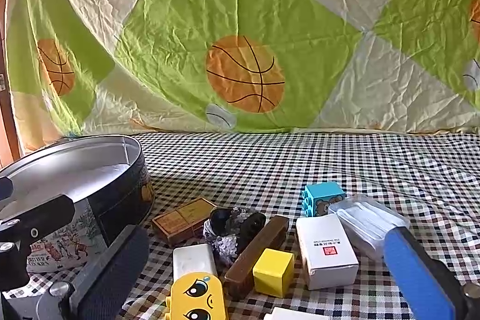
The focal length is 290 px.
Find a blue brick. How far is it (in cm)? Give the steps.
Position in the image: (323, 198)
Opposite edges: (302, 202), (344, 195)
Size in the image = sqrt((344 - 302)**2 + (202 - 195)**2) = 43 px
Actual size ~ 4.8 cm
Distance = focal length * actual size / size in the image = 290 * 4.8 / 43 = 32.4 cm
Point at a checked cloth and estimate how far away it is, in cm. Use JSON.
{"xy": [425, 188], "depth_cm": 34.7}
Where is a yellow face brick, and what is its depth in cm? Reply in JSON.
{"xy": [200, 314], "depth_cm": 15.9}
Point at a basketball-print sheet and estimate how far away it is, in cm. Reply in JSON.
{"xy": [262, 12], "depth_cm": 49.4}
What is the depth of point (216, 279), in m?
0.190
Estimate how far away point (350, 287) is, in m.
0.210
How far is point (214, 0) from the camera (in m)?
0.492
